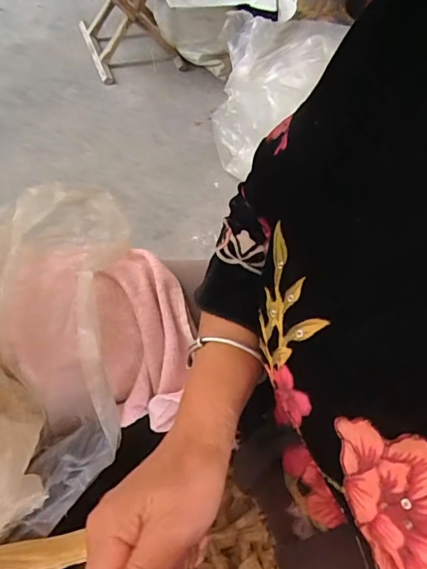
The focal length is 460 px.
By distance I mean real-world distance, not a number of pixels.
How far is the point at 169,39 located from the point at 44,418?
3.998 ft

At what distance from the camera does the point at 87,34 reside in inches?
54.91

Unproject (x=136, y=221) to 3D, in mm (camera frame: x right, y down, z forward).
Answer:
(-179, -148, 1070)

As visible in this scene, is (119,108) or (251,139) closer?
(251,139)

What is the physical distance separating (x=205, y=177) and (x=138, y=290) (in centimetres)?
75.5

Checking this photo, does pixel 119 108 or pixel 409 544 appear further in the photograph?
pixel 119 108

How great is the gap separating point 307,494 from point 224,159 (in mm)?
973

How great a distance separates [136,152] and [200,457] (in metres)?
1.01

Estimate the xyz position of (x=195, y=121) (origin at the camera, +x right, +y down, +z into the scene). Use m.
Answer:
(-0.050, -0.452, 1.239)

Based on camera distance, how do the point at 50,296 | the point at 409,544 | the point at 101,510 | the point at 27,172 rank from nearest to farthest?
the point at 409,544
the point at 101,510
the point at 50,296
the point at 27,172

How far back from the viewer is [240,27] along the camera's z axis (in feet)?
3.42

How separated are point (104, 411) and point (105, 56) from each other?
1178mm

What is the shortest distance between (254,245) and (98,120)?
103.8 cm

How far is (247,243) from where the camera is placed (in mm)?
366

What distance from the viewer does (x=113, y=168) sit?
1141mm

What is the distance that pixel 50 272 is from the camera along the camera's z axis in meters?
0.44

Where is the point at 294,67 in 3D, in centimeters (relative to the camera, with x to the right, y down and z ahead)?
(18.6, -50.2, 101.2)

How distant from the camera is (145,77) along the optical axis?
132.8cm

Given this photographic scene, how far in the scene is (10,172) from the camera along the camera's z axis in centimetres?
113.2

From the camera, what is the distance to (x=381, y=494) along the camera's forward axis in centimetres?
22.7

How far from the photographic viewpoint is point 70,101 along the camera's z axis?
1272 millimetres

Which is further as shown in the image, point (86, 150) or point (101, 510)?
point (86, 150)

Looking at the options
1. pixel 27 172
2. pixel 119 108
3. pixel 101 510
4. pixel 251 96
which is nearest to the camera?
pixel 101 510
